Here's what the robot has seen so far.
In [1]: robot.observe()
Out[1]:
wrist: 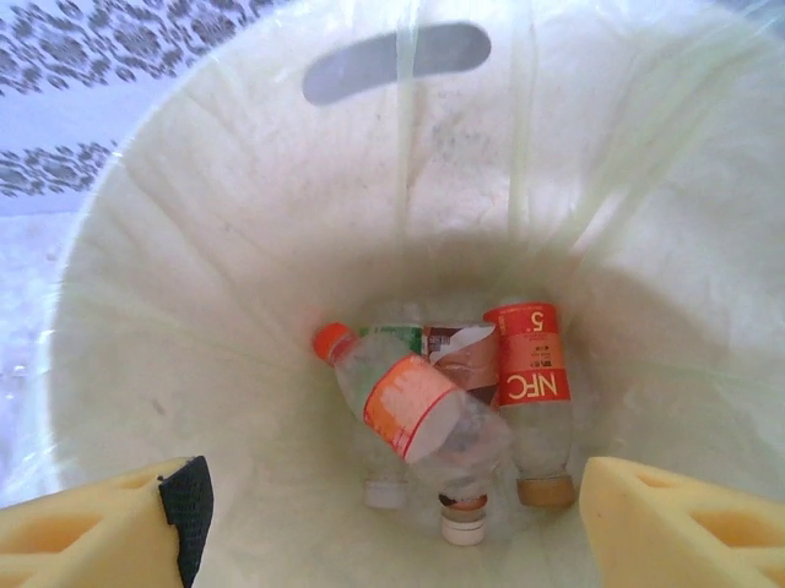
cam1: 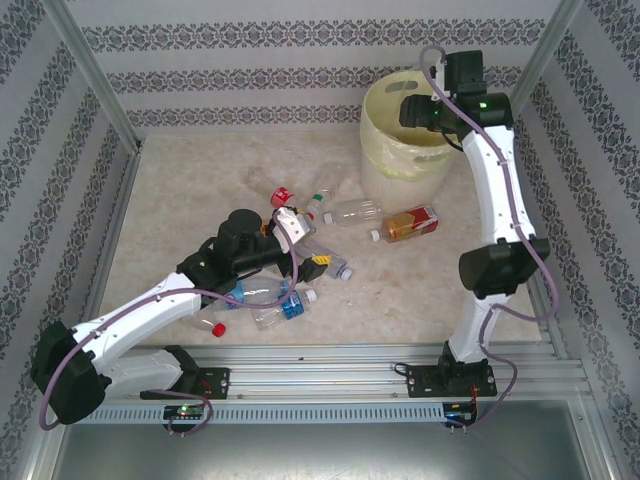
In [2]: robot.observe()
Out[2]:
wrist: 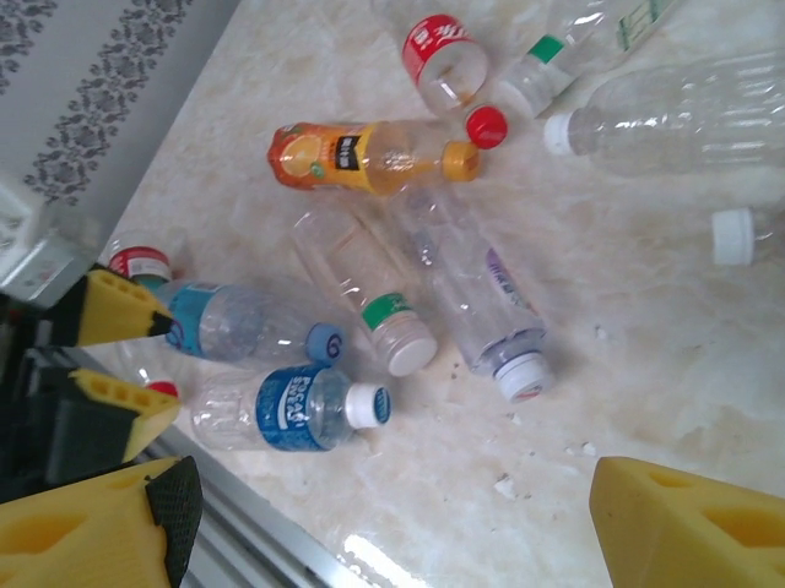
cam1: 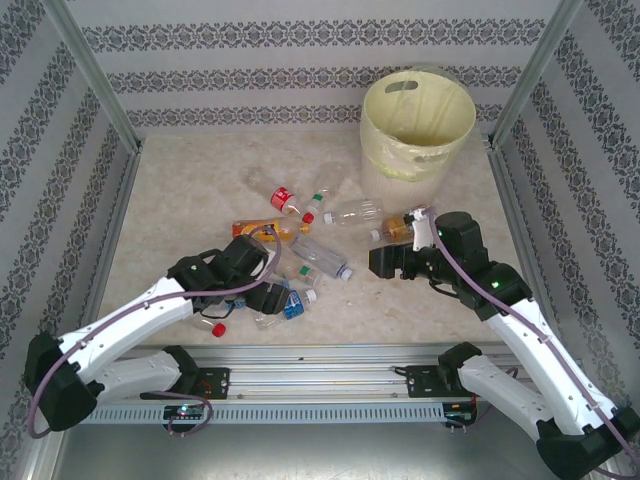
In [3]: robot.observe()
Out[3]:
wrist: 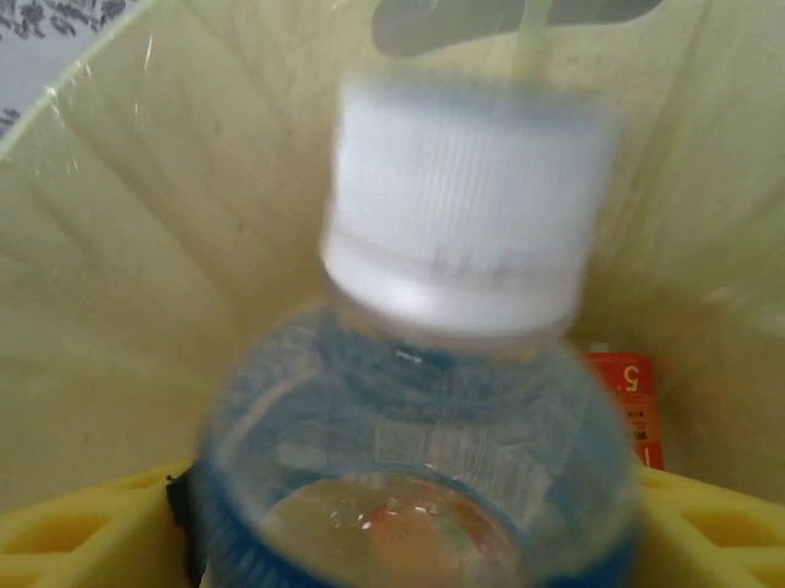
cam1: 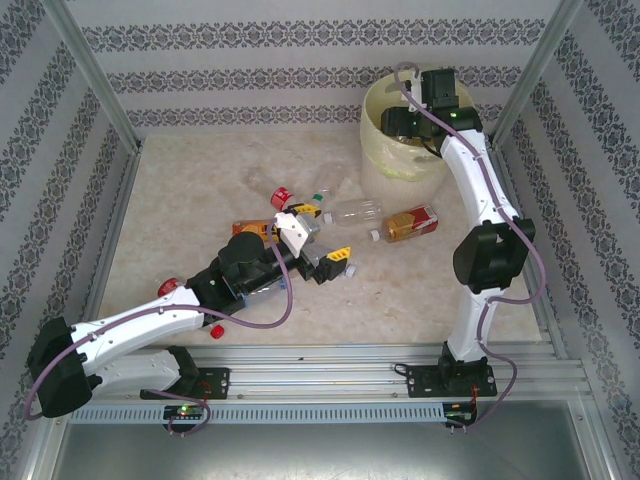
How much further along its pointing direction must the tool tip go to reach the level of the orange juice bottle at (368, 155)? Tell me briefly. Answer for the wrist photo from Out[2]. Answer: 0.331 metres forward.
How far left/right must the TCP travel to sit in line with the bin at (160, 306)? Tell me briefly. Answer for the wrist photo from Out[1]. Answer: Close to 0.099 metres left.
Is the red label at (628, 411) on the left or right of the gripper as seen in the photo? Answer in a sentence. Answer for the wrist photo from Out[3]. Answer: I'm going with right.
